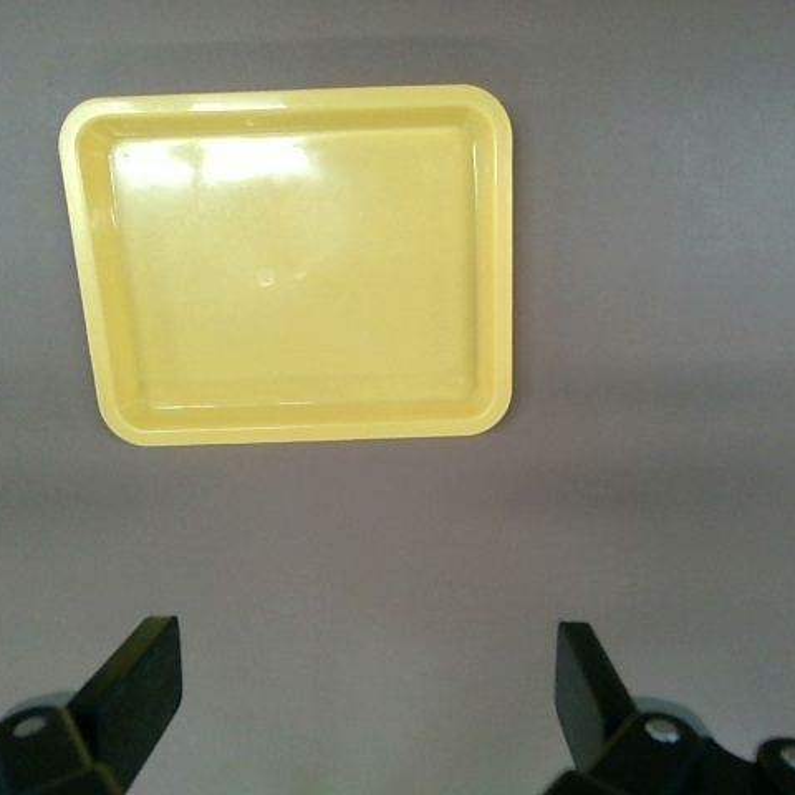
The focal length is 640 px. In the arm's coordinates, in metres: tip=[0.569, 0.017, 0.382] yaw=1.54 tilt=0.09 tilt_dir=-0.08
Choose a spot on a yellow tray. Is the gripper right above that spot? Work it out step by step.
Yellow tray: pixel (289, 265)
Going straight down, the gripper lands at: (401, 374)
Gap right in the picture ≈ -0.090 m
Gap up in the picture ≈ 0.091 m
Picture right, in the arm's axes = (cos(yaw), sin(yaw)) = (cos(1.54), sin(1.54)) = (0.031, 1.000)
Picture up, in the arm's axes = (-sin(yaw), cos(yaw)) = (-1.000, 0.031)
Move = gap right × picture right + gap up × picture up = -0.090 × (0.031, 1.000) + 0.091 × (-1.000, 0.031) = (-0.094, -0.087) m
Goal = tip + move = (0.569, 0.017) + (-0.094, -0.087) = (0.475, -0.070) m
Length of the move = √((-0.094)² + (-0.087)²) = 0.128 m
Lined up (within 0.02 m)? 0.128 ≥ 0.02, so no
